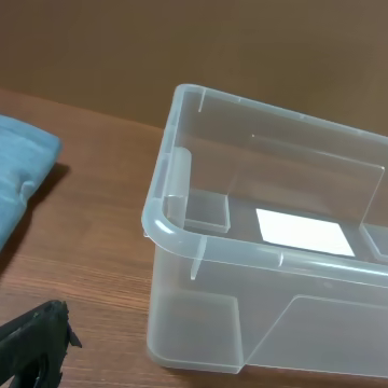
Tell me the distance from the camera to the container at (325,313). Roughly is fine. Answer: The distance between the camera and the container at (325,313) comes out to 0.21 m.
How far do you reckon the container at (325,313) is from the spot at pixel (255,94)? Roughly is fine. Answer: The direct distance between the container at (325,313) and the spot at pixel (255,94) works out to 0.43 m.
Depth of the spot at pixel (27,292) from the viewer? Roughly is fine. Answer: The camera is separated from the spot at pixel (27,292) by 0.29 m.
Say which is nearer to the lens: the spot at pixel (209,29) or the spot at pixel (352,312). Answer: When the spot at pixel (209,29) and the spot at pixel (352,312) are compared by distance to the camera, the closer is the spot at pixel (352,312).
